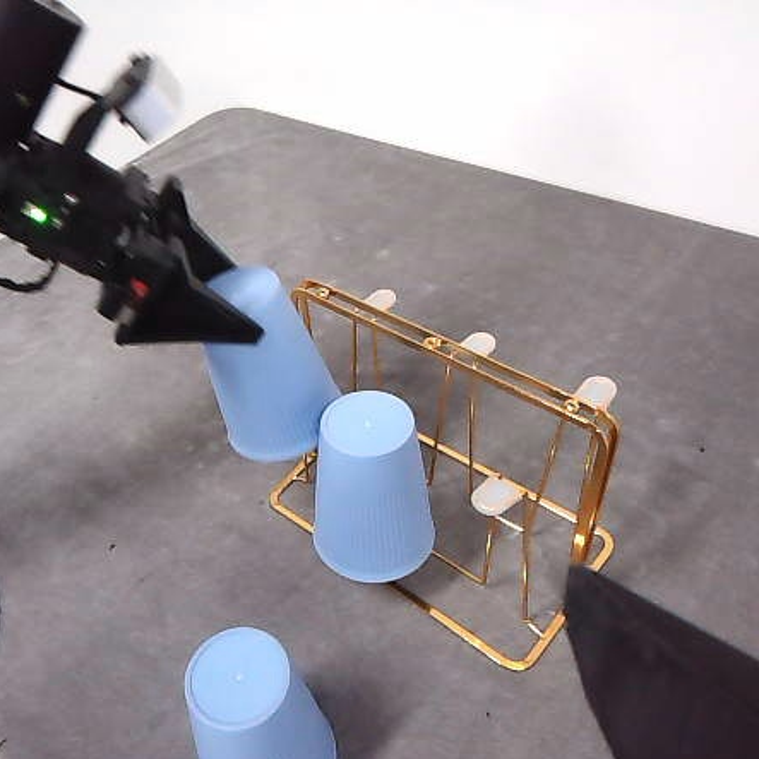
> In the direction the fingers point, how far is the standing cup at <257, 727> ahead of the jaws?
Approx. 166 millimetres
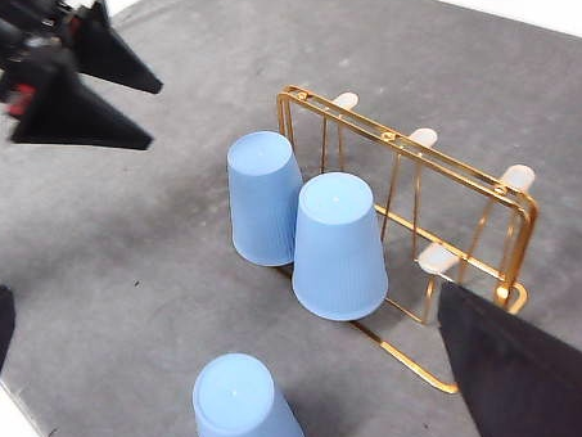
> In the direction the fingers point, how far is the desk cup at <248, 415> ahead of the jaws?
Approx. 154 millimetres
